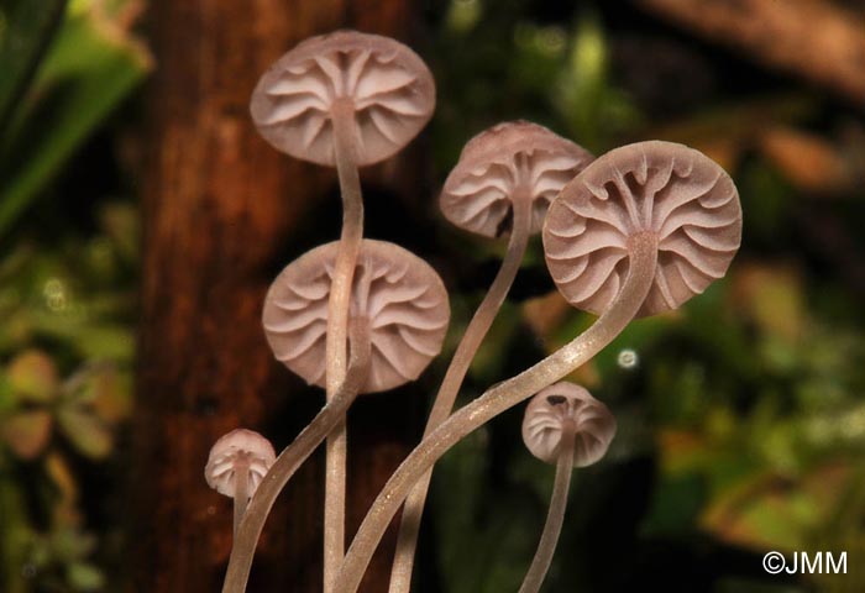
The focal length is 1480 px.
**Camera distance of the mushroom cap @ (638, 208)? Give it in millimeters. Reply in plain English.**
Roughly 61mm.

